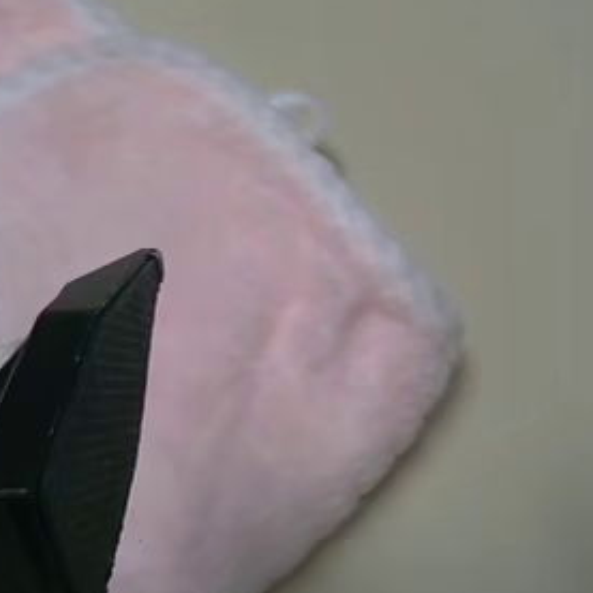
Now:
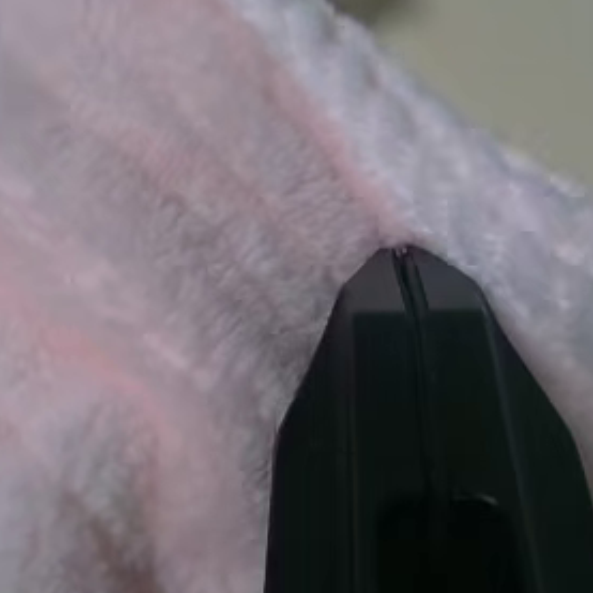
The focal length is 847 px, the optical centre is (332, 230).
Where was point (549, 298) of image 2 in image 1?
[395, 329]
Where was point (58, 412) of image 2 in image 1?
hidden
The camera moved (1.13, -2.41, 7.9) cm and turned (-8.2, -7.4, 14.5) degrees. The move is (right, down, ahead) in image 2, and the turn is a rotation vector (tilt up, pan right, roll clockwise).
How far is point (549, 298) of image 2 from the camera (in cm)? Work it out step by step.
Same point in image 1: (395, 329)
Lens distortion: small
Without the rotation = (395, 329) rotated by (8.2, 7.4, -14.5) degrees = (513, 176)
Disparity in y = 176 - 298 = -122 px
Pixels from centre = 176 - 230 = -54 px
Depth = (focal length · move down - pixels from centre · move ahead) / disparity = (847 · (-2.41) - (-54) · 7.9) / (-122) = (-2041.27 - (-426.6)) / (-122) = -1614.67 / (-122) = 13.2 cm
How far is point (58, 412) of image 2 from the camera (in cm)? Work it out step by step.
Same point in image 1: hidden, so can't triangulate
Depth by eye ≈ 12.6 cm
